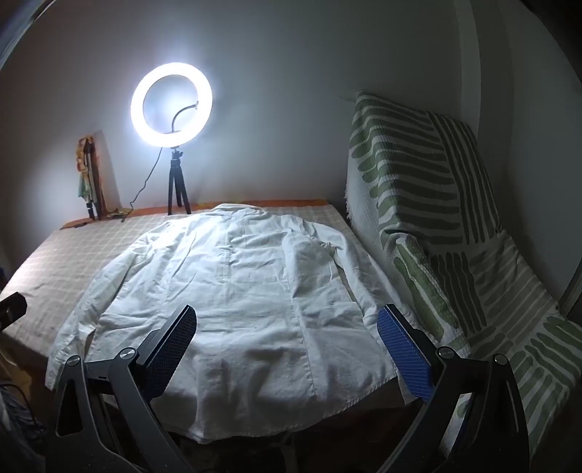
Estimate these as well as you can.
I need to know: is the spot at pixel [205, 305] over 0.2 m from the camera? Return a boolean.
True
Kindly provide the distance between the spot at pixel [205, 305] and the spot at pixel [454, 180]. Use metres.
Best guess: 0.77 m.
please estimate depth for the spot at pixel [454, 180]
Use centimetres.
Its depth is about 56 cm.
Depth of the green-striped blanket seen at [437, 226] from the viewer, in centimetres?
That's 53 cm.
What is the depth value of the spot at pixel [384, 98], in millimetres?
Estimated at 591 mm.
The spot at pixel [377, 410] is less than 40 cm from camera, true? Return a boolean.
True
